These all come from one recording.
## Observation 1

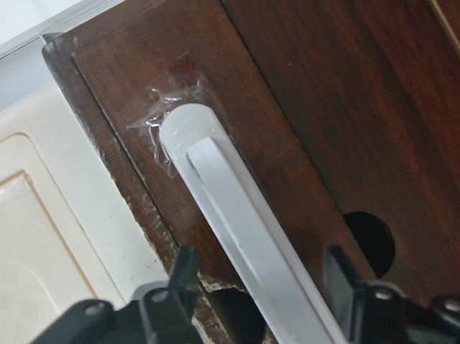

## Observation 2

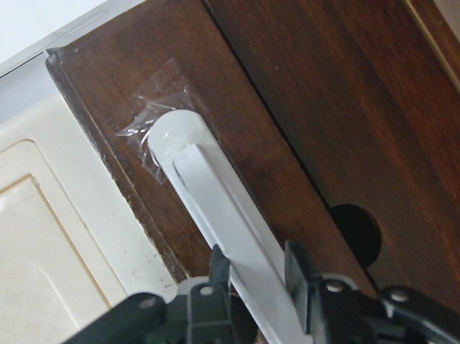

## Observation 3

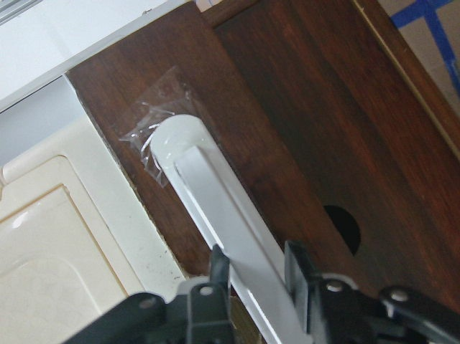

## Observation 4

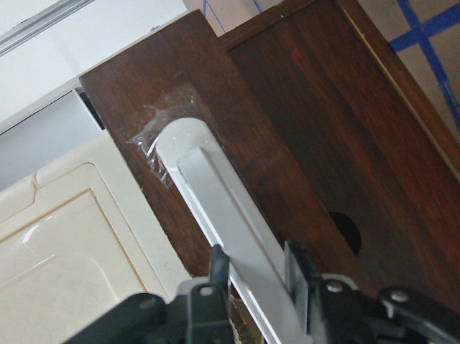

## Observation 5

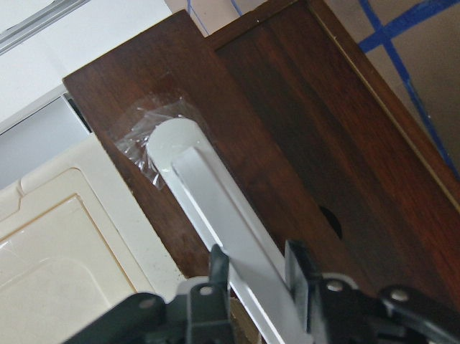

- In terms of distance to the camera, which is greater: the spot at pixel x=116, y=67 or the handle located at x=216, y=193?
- The spot at pixel x=116, y=67.
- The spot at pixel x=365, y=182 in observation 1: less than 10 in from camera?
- Yep.
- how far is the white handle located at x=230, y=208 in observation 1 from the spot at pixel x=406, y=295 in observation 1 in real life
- Roughly 4.4 in.
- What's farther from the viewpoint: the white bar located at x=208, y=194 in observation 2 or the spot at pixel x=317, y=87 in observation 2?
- the spot at pixel x=317, y=87 in observation 2
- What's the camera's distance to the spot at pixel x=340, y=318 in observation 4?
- I'd estimate 3.6 in.
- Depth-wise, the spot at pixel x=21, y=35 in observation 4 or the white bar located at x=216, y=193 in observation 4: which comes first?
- That would be the white bar located at x=216, y=193 in observation 4.
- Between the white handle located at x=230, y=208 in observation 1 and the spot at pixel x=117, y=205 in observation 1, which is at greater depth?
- The spot at pixel x=117, y=205 in observation 1 is the farther one.
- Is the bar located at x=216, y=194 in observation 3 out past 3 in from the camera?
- Yep.
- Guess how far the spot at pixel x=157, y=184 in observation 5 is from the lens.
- Roughly 7.5 in.
